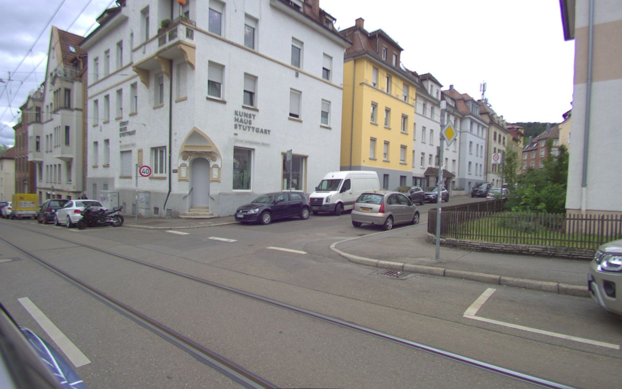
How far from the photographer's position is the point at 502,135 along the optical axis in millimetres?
63485

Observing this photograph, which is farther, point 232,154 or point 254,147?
point 254,147

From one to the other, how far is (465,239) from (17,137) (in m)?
61.9

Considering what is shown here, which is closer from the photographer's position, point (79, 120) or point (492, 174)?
point (79, 120)

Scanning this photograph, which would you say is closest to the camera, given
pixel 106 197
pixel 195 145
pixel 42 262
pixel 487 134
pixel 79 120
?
pixel 42 262

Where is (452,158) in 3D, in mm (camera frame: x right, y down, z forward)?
(20722, -4808, 45914)

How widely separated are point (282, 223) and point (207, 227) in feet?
11.2

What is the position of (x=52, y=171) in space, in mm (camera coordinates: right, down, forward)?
(-27569, -2247, 35081)

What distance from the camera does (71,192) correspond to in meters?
29.7

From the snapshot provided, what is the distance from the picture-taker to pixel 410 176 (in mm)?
33923

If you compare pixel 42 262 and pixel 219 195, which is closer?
pixel 42 262

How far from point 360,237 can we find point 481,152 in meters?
51.1

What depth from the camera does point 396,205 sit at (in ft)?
42.5

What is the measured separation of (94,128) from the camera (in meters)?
25.6

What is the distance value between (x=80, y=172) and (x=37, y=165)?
46.6 ft

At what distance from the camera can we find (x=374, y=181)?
2154 centimetres

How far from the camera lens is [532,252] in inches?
277

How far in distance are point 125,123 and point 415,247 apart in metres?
20.8

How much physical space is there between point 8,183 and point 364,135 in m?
64.1

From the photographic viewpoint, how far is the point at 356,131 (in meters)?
27.4

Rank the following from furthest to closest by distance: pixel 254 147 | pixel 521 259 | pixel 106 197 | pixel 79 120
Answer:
pixel 79 120 → pixel 106 197 → pixel 254 147 → pixel 521 259

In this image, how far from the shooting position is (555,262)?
634 cm

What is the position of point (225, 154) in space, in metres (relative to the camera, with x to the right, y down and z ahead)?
(-4.30, -2.04, 17.30)
